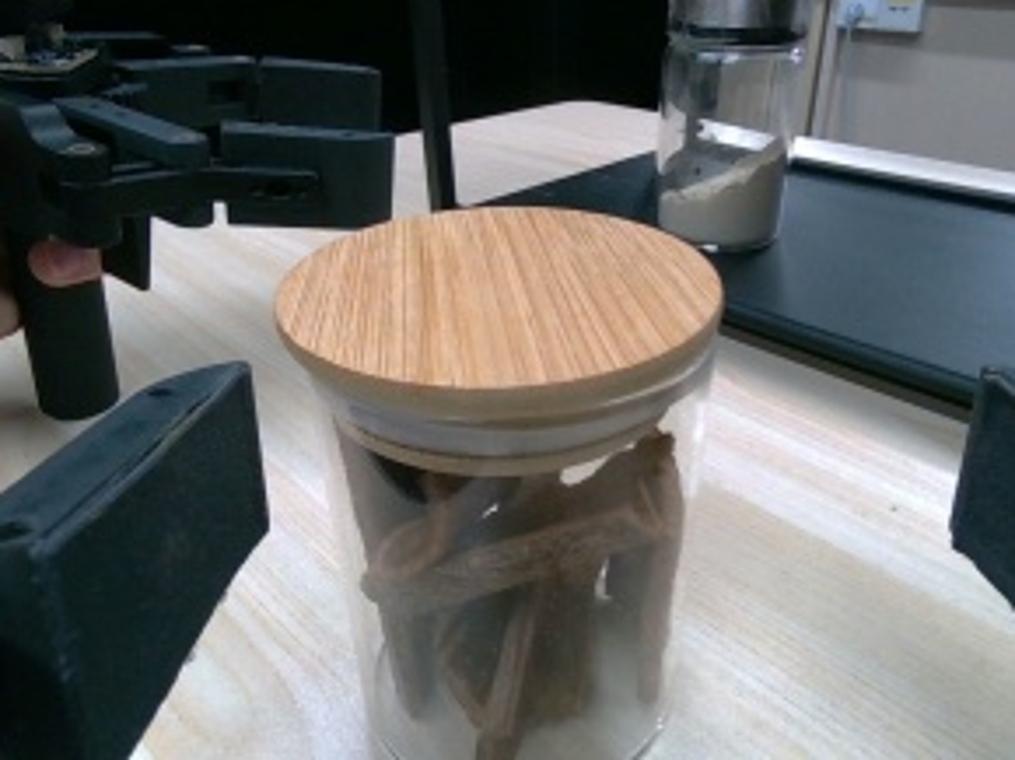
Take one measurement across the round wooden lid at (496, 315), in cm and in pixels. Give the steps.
Actual size: about 6.2 cm
Edge pixels: (278, 315), (719, 315)
Size in pixels = 719 - 278 = 441 px
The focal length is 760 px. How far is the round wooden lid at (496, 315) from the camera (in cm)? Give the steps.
Distance = focal length * actual size / size in pixels = 760 * 6.2 / 441 = 10.7 cm
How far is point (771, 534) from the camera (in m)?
0.19
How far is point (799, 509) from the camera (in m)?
0.20
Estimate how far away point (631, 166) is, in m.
0.46
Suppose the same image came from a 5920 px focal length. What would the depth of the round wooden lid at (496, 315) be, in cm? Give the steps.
Distance = focal length * actual size / size in pixels = 5920 * 6.2 / 441 = 83.2 cm
